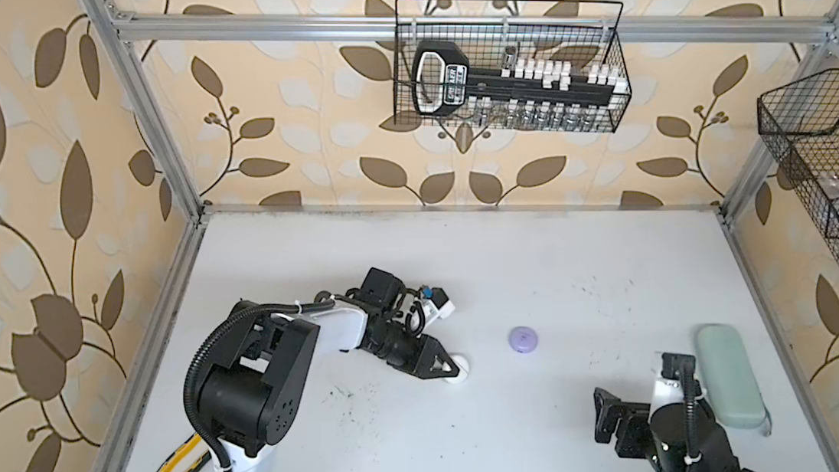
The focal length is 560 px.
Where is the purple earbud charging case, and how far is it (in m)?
(523, 339), 1.000 m
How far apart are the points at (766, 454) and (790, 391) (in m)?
0.13
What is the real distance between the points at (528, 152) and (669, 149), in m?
0.28
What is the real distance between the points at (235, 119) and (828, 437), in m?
1.21
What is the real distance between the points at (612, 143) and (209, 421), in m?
0.92
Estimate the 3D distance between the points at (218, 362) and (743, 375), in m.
0.83
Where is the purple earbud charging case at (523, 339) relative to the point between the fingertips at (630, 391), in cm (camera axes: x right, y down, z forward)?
-11.5, -4.6, 20.9
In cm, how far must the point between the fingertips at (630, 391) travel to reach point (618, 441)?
11.0
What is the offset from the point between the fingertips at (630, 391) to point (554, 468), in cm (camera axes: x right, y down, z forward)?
-8.6, 14.1, 9.2
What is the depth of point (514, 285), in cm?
110.2
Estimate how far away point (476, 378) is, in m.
0.97
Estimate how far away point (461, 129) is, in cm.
110.7
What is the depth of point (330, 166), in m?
1.18
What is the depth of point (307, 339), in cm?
56.4
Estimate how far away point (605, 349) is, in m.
1.00
